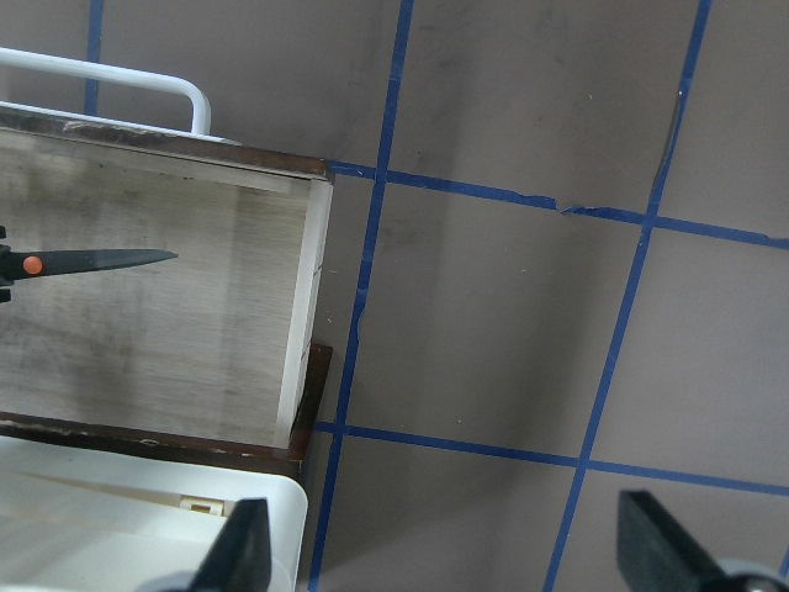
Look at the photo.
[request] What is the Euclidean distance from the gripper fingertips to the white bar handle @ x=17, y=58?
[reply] Around 343mm, I'd say.
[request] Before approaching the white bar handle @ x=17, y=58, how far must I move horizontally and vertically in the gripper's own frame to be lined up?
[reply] It's 230mm to the left and 179mm up.
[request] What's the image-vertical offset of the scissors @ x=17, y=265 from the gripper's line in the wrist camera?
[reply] Moving 61mm up aligns it.
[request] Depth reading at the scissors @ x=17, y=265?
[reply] The scissors @ x=17, y=265 sit about 316mm away.
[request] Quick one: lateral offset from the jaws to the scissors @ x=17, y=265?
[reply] 224mm to the left or so.
